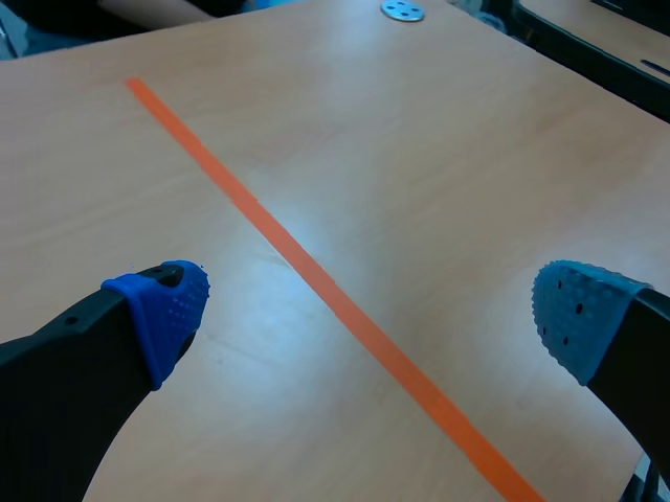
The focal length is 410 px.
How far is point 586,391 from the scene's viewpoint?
0.316 m

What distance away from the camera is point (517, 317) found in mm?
350

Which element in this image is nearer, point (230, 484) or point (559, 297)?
point (559, 297)

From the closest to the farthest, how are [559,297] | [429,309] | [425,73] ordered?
[559,297], [429,309], [425,73]

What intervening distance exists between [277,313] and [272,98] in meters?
0.290

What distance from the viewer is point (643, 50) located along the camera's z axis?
29.16 inches

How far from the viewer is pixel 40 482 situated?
65 millimetres

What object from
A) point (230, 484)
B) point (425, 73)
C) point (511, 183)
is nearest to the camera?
point (230, 484)

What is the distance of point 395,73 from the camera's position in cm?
56.8

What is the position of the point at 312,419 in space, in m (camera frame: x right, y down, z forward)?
(-0.017, 0.108, 0.275)

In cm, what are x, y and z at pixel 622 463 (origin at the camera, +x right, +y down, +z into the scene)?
(20.0, 14.4, 28.7)

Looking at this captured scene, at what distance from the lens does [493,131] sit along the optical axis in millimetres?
516

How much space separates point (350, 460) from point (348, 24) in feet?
2.046

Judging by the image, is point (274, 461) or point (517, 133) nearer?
point (274, 461)

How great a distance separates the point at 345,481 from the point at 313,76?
0.468m

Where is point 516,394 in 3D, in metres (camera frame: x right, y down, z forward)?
(0.133, 0.102, 0.307)

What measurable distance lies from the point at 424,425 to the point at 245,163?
292 mm

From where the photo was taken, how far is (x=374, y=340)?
31.7 centimetres

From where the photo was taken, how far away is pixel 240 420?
0.269m

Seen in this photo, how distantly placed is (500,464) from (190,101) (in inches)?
18.14

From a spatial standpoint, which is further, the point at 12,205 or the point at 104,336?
the point at 12,205

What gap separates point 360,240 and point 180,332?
28.5 centimetres

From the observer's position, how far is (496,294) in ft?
1.185
